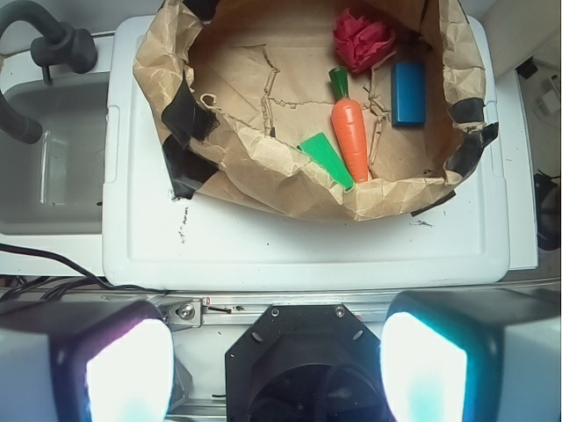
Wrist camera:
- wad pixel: <363, 40>
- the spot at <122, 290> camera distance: 298 millimeters
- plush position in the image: Not in frame
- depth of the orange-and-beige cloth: Not in the image
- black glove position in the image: Not in the image
